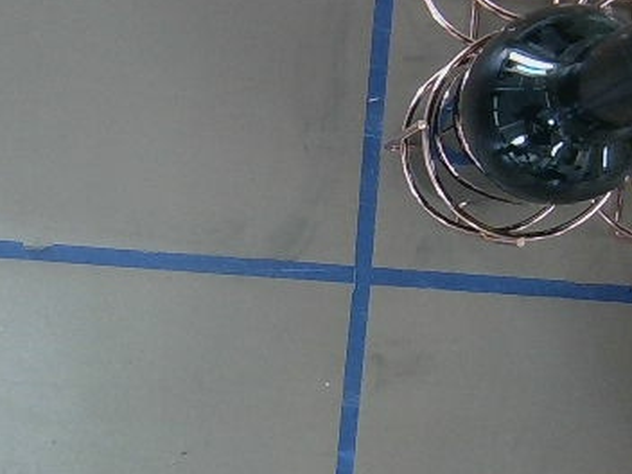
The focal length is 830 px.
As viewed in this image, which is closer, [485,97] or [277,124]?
[485,97]

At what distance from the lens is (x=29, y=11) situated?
1.485ft

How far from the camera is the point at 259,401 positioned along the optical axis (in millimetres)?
468

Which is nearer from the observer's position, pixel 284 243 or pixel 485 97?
pixel 485 97

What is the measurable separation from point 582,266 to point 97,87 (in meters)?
0.287

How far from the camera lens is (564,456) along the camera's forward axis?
0.476 m

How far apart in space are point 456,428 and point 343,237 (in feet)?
0.417

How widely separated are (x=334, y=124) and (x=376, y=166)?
32mm

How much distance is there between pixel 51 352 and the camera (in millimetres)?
462

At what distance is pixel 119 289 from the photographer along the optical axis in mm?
462

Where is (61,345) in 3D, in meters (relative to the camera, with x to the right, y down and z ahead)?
(-0.144, 0.061, 0.462)

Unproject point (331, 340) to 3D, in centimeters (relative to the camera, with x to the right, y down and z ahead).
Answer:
(0.9, 5.9, 46.8)

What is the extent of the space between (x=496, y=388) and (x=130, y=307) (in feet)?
0.698

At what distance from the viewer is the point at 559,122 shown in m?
0.280

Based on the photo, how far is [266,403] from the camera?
468 mm

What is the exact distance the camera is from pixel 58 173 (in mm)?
457

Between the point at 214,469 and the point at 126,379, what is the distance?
0.237ft

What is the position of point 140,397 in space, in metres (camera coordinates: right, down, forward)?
(-0.100, 0.092, 0.465)

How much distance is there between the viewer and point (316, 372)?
0.468 meters

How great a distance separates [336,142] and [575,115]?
0.205 metres
